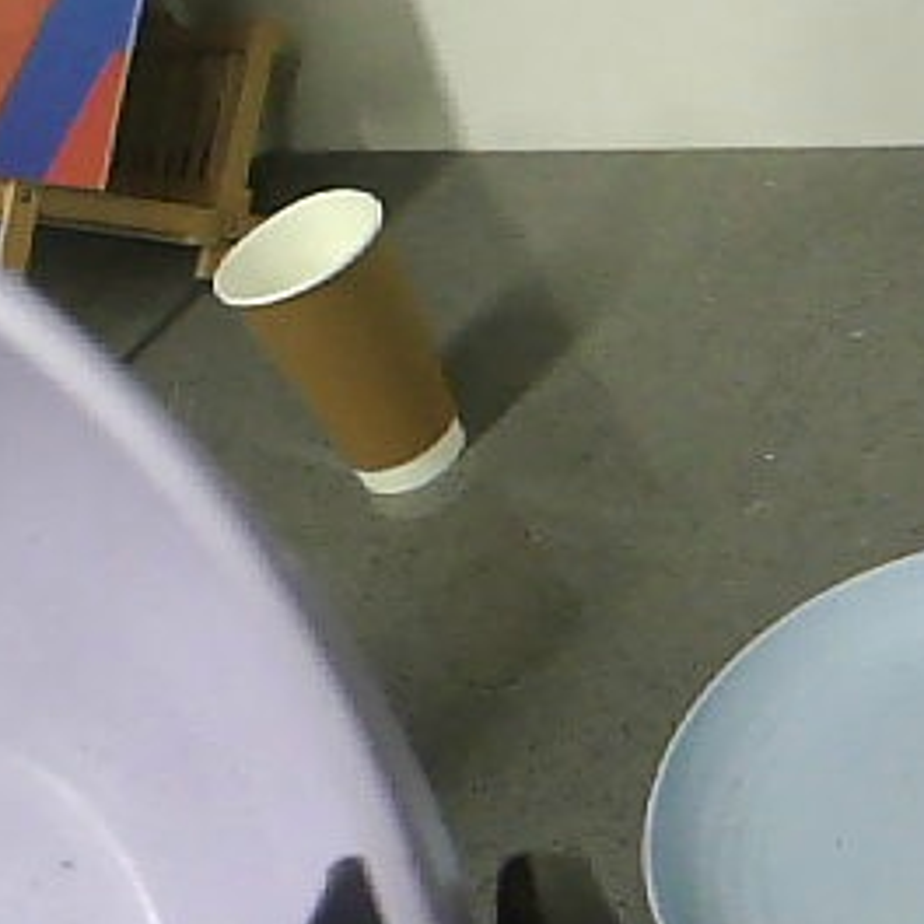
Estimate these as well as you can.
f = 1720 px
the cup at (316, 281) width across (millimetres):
70
